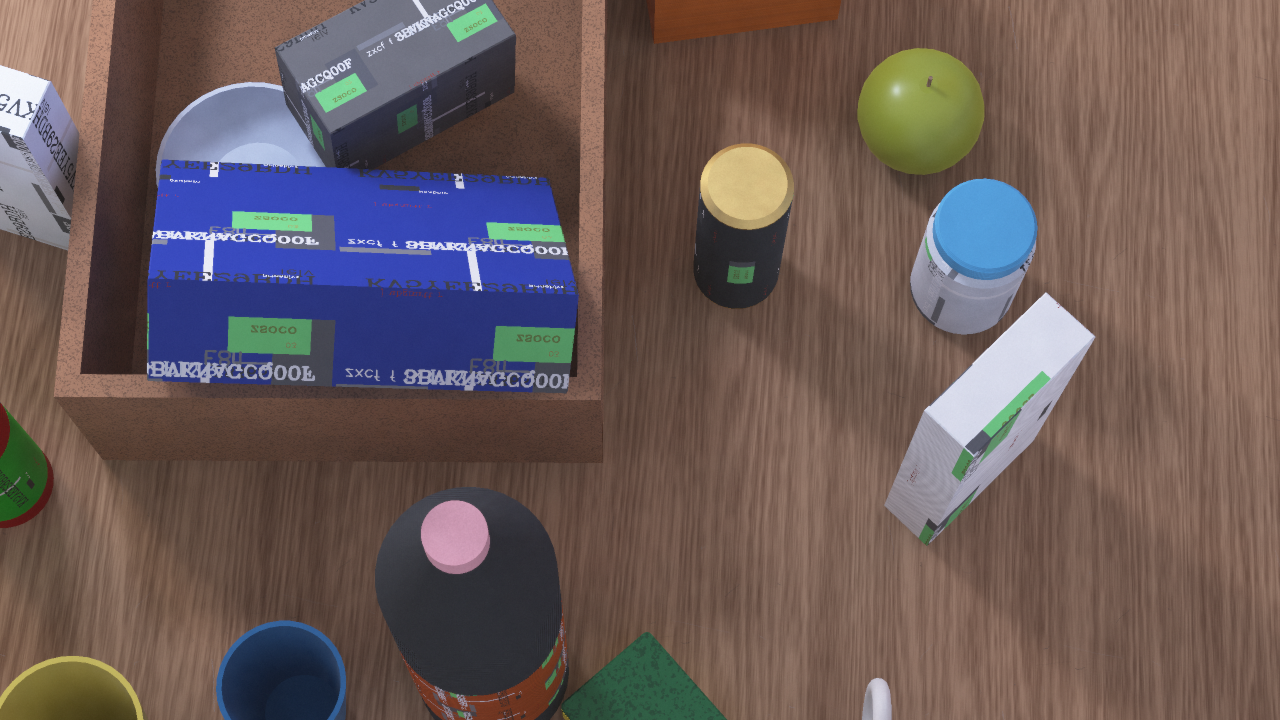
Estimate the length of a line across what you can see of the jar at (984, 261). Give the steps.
True size ≈ 6.2 cm
Edge pixels: (925, 233), (1022, 279)
Size in the image = √((1022 - 925)² + (279 - 233)²) = 107 px
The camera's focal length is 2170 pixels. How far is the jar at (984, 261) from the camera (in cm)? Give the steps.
Depth = focal length · true size / size in the image = 2170 · 6.2 / 107 = 125.7 cm
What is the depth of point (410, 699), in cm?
125.8
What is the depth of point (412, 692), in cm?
125.9
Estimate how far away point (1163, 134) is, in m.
1.38
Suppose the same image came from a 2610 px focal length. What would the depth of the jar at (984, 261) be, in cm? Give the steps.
Depth = focal length · true size / size in the image = 2610 · 6.2 / 107 = 151.2 cm
